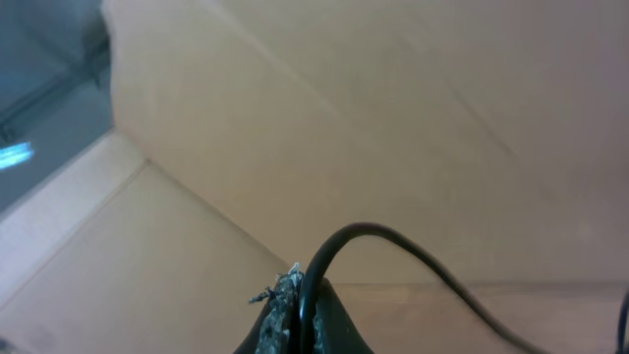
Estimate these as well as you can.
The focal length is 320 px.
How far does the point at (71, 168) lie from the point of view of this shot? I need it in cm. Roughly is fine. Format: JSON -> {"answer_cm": 92}
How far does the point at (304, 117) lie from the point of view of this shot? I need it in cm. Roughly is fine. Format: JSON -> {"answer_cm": 46}
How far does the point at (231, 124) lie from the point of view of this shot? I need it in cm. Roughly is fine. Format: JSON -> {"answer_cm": 57}
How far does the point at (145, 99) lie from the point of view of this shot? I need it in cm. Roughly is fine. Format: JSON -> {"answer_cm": 65}
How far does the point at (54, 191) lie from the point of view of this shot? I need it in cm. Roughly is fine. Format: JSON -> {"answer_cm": 89}
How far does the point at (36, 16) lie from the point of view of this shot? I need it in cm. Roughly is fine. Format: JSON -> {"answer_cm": 234}
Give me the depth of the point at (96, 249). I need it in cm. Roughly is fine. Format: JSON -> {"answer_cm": 89}
